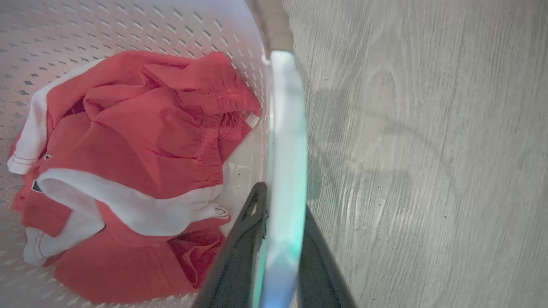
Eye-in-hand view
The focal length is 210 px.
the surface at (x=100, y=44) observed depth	170 mm
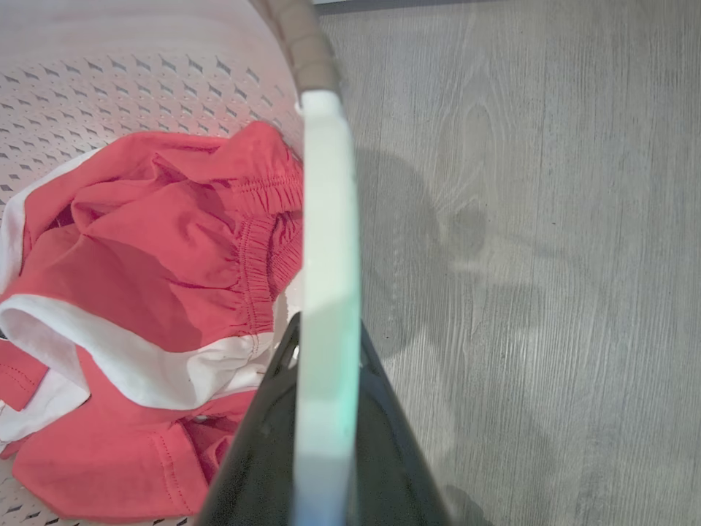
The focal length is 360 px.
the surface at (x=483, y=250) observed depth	438 mm
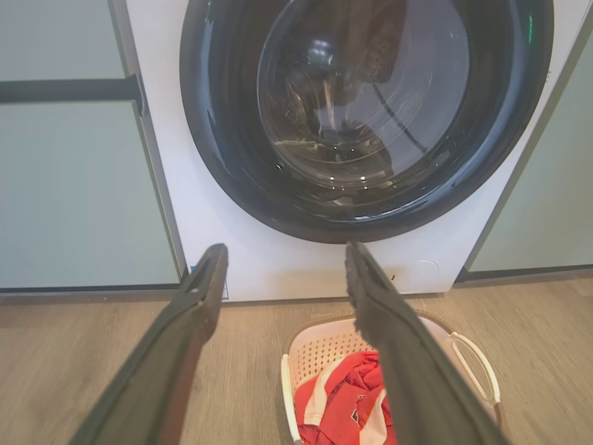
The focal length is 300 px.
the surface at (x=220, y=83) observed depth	382 mm
